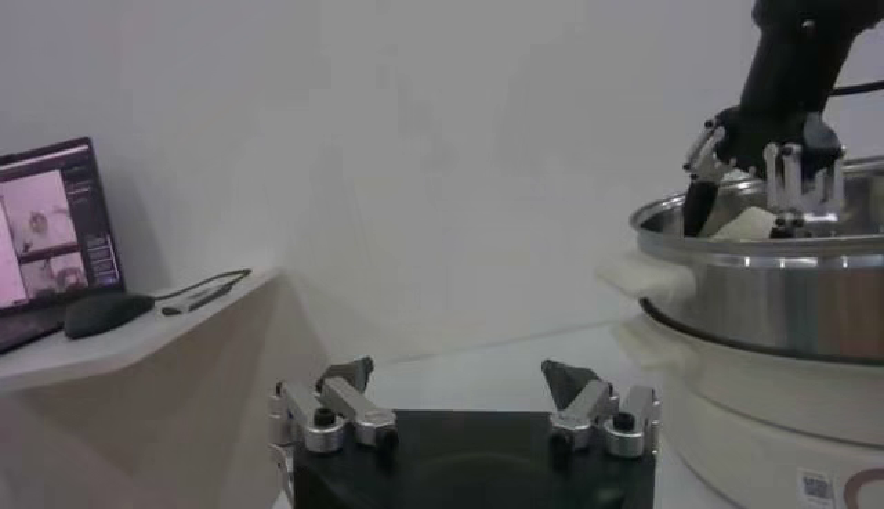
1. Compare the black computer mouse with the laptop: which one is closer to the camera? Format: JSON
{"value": "black computer mouse"}
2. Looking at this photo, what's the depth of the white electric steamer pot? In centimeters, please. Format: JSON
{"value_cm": 28.3}
